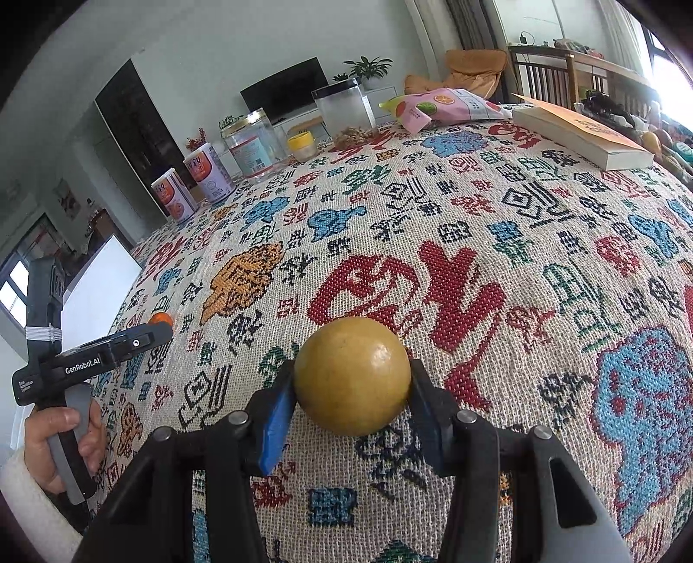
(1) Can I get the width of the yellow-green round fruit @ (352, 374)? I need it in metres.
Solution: Somewhere near 0.047 metres.
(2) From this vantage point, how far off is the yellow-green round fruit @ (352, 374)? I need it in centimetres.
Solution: The camera is 9.3 centimetres from the yellow-green round fruit @ (352, 374).
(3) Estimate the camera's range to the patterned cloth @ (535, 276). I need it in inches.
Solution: Depth: 5.2 inches.
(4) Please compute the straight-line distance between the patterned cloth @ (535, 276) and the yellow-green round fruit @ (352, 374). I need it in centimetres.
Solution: My estimate is 12.3 centimetres.
